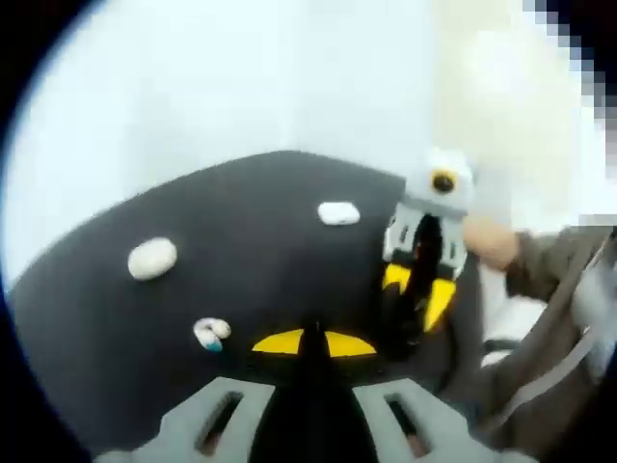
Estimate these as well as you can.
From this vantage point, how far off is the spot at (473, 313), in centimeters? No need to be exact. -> Around 17 cm.
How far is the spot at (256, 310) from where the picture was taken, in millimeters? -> Around 163 mm.
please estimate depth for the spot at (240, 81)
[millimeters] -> Around 454 mm.
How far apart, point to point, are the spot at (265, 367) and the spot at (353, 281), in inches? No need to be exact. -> Around 6 in.
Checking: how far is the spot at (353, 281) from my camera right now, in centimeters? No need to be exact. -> Around 20 cm.
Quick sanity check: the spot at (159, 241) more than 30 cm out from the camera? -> No.
